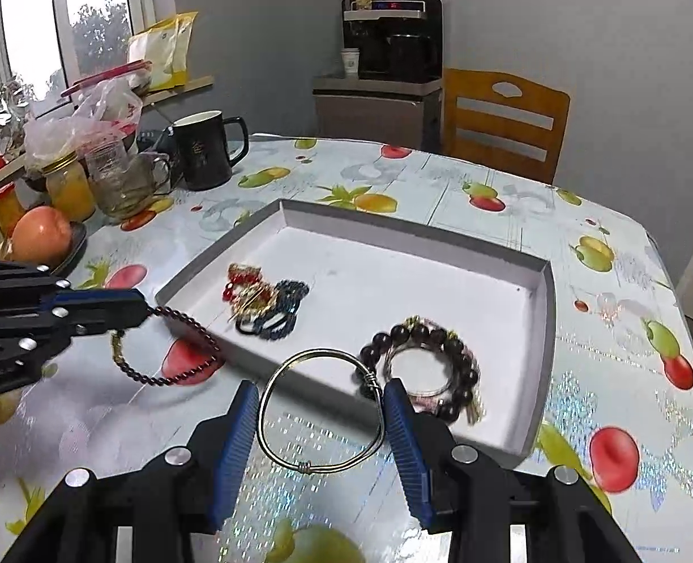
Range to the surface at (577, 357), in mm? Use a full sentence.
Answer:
The distance between the lens and the surface at (577, 357) is 242 millimetres.
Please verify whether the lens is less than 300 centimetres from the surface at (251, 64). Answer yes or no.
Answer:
yes
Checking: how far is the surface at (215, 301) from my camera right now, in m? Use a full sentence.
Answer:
The surface at (215, 301) lies at roughly 0.302 metres from the camera.
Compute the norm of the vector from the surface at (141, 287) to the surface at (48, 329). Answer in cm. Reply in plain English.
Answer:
Straight-line distance, the surface at (141, 287) to the surface at (48, 329): 23.3 centimetres.
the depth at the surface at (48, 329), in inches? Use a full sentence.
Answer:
The z-distance from the camera to the surface at (48, 329) is 4.3 inches.
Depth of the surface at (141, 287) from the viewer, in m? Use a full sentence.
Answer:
The surface at (141, 287) has a depth from the camera of 0.326 metres.
